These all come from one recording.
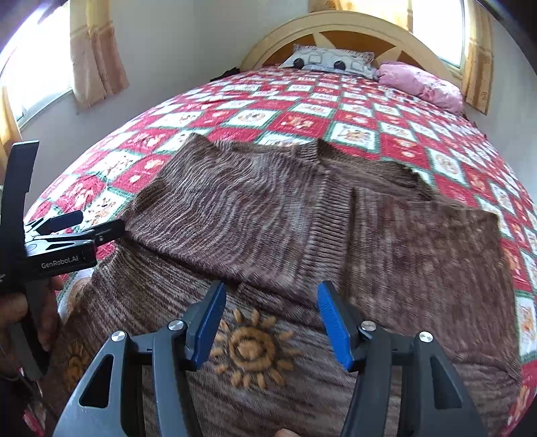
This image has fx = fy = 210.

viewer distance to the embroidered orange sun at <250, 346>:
11.2 centimetres
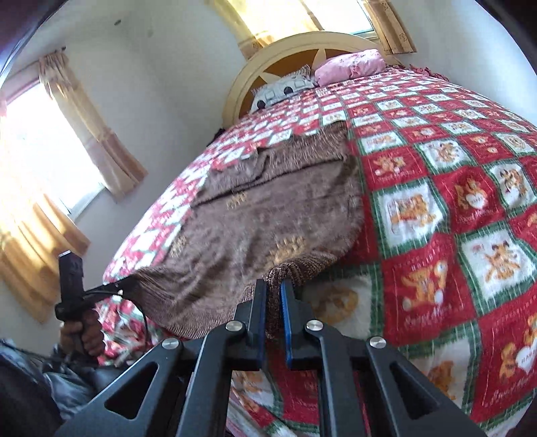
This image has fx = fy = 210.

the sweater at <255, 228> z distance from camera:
31.6 centimetres
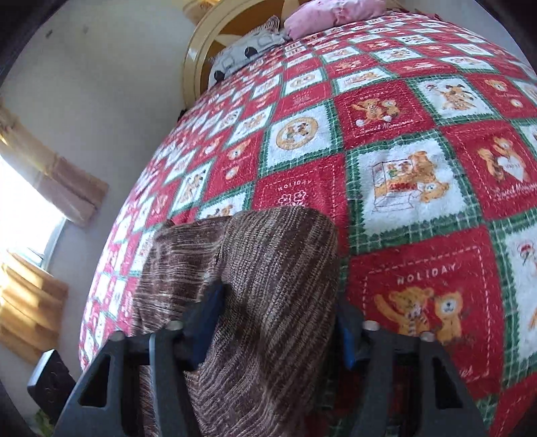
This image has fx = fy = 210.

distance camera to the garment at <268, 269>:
10.1 centimetres
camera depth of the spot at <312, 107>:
22.8 centimetres
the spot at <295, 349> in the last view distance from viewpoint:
8.2 centimetres
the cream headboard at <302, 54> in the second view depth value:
132.1 centimetres
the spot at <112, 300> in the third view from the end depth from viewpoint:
13.0 centimetres
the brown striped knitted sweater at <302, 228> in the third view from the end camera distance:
16.5 centimetres
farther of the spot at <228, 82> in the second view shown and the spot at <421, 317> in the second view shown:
the spot at <228, 82> in the second view shown
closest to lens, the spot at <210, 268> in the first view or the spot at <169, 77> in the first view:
the spot at <210, 268> in the first view
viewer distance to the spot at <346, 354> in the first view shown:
6.2 centimetres
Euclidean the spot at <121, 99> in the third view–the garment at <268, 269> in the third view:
224.6 centimetres
